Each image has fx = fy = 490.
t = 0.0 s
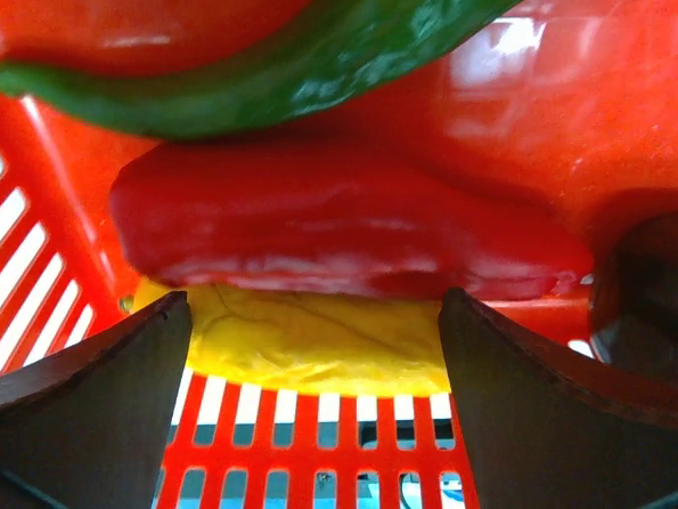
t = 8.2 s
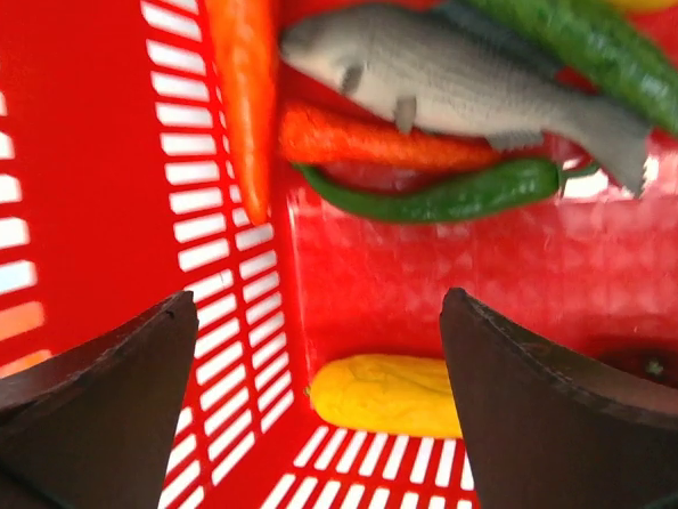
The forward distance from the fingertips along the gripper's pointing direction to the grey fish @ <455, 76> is 13.9 cm.
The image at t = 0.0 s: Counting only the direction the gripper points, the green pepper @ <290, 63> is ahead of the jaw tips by 1.9 cm.
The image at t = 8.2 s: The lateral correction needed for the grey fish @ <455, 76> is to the right.
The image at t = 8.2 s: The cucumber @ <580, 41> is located 17.1 cm from the end effector's fingertips.
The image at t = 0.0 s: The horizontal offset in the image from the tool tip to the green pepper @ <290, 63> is 0.5 cm left.
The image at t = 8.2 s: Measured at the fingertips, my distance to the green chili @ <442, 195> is 14.4 cm.
